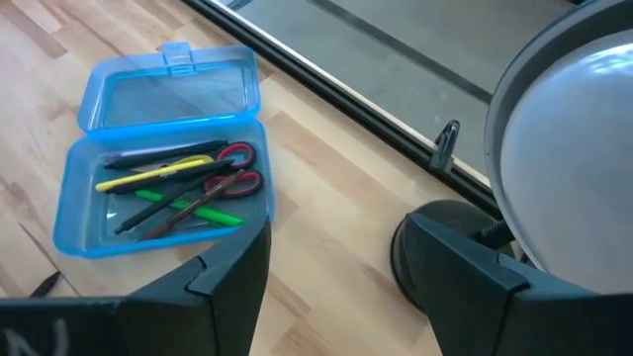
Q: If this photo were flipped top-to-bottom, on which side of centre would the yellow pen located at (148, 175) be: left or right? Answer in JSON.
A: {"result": "left"}
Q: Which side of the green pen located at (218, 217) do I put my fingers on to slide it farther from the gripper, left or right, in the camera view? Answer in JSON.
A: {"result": "right"}
